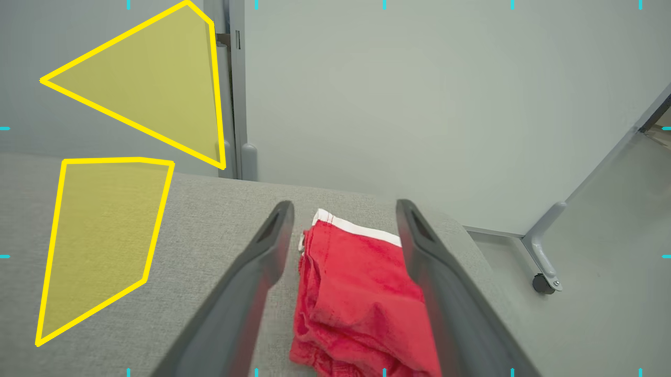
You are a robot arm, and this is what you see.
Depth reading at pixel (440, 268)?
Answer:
about 75 mm
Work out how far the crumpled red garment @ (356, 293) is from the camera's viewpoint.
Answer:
about 190 mm
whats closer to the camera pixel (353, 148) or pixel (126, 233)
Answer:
pixel (126, 233)
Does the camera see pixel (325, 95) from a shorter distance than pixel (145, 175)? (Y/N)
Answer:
N
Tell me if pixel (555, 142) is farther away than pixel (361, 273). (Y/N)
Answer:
Y
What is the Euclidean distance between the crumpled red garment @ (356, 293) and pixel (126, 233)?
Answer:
about 248 mm
